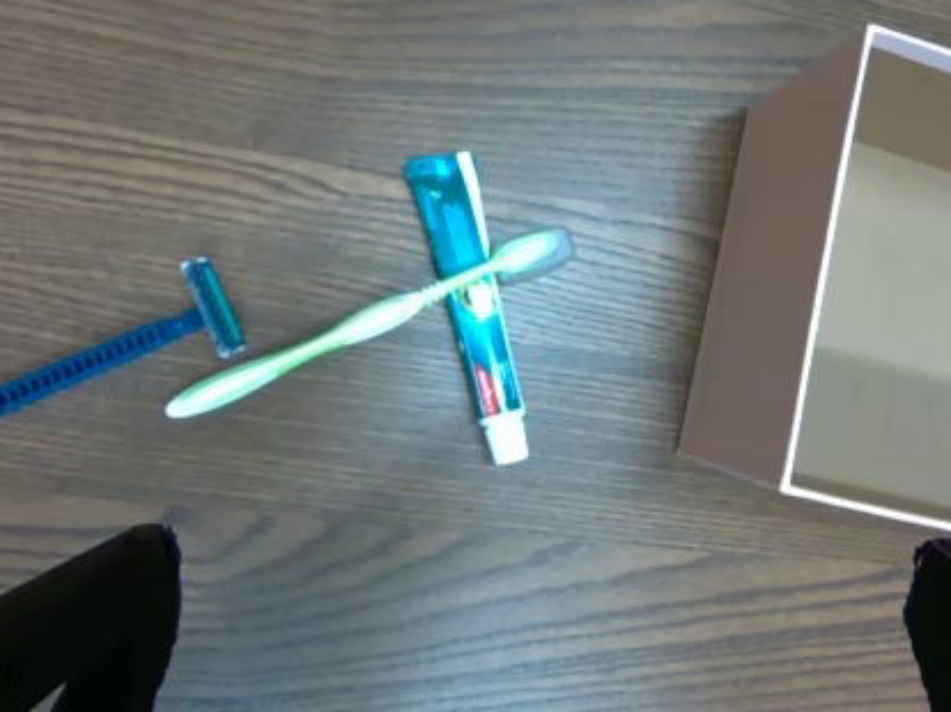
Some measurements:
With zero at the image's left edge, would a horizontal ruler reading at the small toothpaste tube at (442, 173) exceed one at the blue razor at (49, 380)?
yes
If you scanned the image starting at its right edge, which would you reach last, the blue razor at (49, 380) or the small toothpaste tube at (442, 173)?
the blue razor
